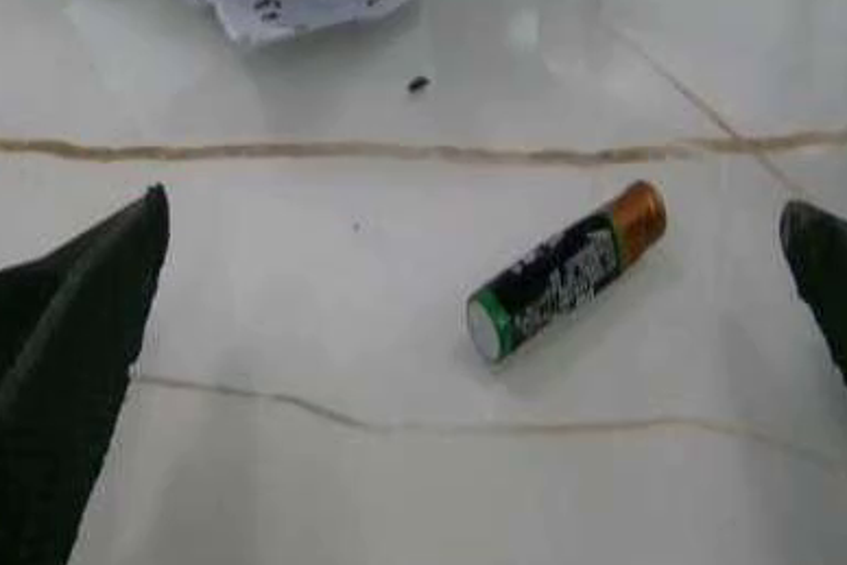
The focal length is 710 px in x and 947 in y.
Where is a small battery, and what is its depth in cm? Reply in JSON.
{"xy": [564, 271], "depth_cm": 13.2}
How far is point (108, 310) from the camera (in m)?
0.10
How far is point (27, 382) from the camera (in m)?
0.08
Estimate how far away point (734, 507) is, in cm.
10.7
